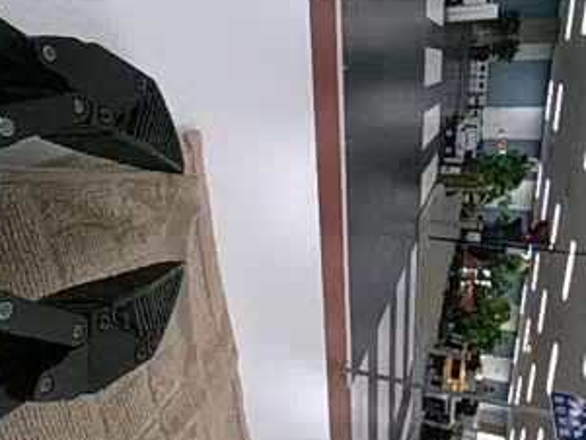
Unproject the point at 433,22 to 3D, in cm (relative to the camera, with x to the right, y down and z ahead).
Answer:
(214.8, -302.8, 625.0)

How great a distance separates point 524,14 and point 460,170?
7.275 meters

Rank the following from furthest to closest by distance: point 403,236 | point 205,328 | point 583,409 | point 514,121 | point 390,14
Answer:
point 514,121 > point 403,236 > point 390,14 > point 583,409 > point 205,328

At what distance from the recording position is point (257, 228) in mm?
357

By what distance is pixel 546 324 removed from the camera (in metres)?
9.472

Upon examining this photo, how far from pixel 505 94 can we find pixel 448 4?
7.149 metres

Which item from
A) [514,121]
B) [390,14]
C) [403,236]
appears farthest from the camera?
[514,121]

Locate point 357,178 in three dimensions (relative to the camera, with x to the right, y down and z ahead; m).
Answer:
(0.534, -0.344, 3.440)

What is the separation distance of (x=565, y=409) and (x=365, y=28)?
3169 mm

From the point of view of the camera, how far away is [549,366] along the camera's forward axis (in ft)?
28.420

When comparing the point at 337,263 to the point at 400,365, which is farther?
the point at 400,365

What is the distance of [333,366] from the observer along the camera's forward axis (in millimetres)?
3323

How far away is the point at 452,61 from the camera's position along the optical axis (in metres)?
8.745

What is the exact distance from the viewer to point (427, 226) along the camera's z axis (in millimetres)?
6660

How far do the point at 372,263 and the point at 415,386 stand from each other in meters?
1.301

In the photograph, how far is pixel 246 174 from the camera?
333 millimetres

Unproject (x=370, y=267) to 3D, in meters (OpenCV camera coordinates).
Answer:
(0.771, 0.468, 4.098)

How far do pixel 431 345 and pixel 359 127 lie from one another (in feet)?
22.461

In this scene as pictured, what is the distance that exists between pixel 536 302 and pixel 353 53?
10.760 m

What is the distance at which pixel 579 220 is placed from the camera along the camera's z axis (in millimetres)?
7414

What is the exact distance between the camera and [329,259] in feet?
9.887

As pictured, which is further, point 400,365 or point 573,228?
point 573,228

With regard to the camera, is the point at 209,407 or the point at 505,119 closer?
the point at 209,407
